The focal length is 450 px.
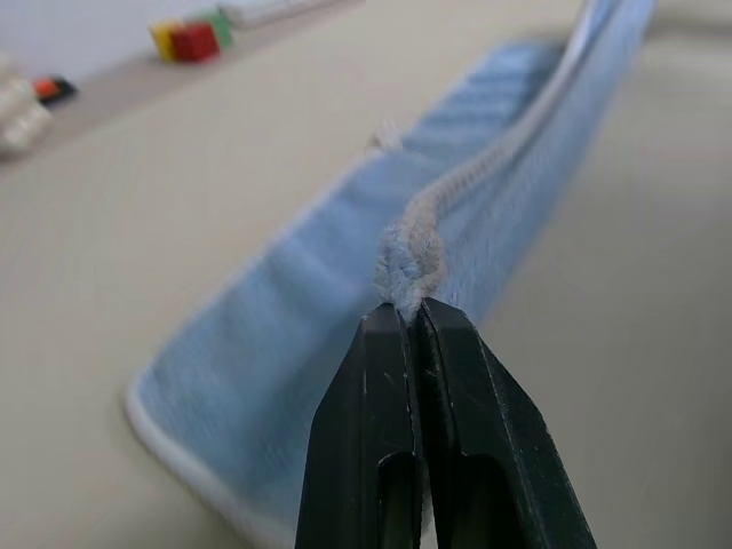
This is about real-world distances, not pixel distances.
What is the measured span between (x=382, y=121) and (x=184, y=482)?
275mm

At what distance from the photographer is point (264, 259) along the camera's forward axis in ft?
0.752

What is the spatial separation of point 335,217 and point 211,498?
15.0 cm

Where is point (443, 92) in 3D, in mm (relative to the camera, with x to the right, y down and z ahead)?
(62, -147, 362)

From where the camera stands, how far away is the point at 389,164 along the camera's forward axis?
28.9cm

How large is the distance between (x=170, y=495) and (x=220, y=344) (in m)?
0.061

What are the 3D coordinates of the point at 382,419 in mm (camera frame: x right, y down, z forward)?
(2, 20, 61)

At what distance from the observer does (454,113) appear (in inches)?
12.77

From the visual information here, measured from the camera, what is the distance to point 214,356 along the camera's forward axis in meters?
0.186

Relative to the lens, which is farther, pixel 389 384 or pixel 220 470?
pixel 220 470

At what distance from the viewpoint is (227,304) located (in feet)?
0.682

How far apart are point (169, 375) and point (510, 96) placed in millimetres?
286

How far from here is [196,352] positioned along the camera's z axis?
0.621ft

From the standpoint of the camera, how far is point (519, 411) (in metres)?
0.064

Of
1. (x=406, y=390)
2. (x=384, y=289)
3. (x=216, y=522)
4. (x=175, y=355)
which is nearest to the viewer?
(x=406, y=390)

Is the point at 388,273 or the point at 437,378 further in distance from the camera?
the point at 388,273

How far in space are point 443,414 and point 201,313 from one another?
167 millimetres

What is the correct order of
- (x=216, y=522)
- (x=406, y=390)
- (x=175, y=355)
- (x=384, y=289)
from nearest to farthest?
(x=406, y=390) < (x=384, y=289) < (x=216, y=522) < (x=175, y=355)

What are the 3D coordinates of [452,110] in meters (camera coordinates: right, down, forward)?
(0.063, -0.120, 0.328)

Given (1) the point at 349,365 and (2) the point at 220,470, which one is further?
(2) the point at 220,470

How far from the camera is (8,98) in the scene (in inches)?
16.82

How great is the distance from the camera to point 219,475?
0.500ft

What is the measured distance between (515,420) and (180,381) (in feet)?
0.505
